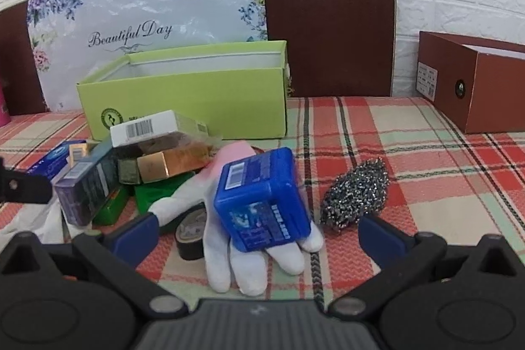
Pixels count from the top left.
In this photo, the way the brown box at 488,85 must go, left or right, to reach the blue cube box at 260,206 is left.
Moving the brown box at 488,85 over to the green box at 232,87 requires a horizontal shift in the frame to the left.
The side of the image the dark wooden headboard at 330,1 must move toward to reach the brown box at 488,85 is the right.
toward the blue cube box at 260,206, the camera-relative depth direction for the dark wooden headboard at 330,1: closer
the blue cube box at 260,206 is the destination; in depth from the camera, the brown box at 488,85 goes closer
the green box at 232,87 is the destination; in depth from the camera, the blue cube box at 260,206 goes farther
